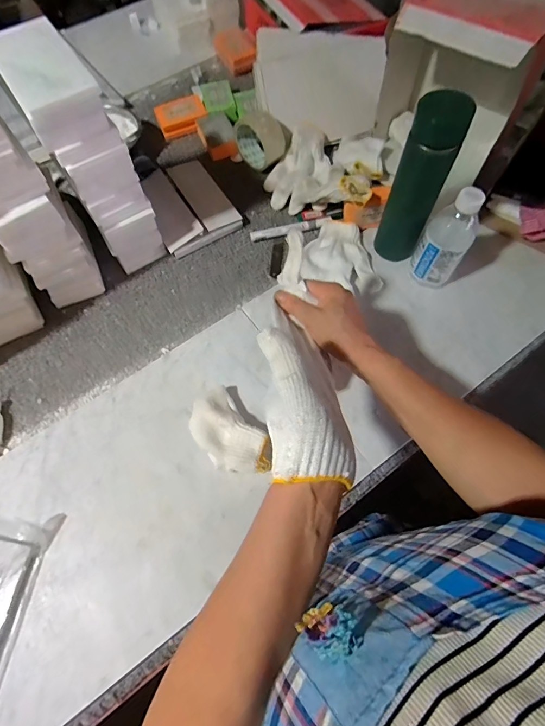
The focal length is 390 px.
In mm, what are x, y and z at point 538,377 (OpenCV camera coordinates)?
(1006, 57, 1464)

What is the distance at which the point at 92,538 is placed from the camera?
46.9 centimetres

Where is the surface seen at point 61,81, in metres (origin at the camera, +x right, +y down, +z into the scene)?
(-0.216, -0.289, 0.396)

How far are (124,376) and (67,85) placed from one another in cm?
35.0

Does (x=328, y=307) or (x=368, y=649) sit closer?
(x=368, y=649)

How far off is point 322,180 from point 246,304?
0.29m

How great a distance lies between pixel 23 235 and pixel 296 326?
351 mm

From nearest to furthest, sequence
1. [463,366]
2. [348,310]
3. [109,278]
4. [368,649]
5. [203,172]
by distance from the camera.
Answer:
[368,649] → [348,310] → [463,366] → [109,278] → [203,172]

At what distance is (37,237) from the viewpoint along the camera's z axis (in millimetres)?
482

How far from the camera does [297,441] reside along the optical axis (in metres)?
0.28

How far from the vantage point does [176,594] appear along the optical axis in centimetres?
44.1

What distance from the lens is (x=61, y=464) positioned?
50.4cm

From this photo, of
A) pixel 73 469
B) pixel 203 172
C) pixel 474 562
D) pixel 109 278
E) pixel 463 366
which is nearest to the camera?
pixel 474 562

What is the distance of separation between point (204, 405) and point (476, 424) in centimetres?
31.3

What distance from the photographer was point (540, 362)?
4.900 feet

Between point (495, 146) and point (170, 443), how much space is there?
654 millimetres

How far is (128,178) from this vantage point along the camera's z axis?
509 mm

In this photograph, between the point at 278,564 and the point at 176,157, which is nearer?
the point at 278,564

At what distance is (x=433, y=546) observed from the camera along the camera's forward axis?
0.823 feet

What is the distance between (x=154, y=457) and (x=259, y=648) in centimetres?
30.9

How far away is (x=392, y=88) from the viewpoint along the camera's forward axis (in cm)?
65.4

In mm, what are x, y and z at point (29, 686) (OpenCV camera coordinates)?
(-260, 346, 414)
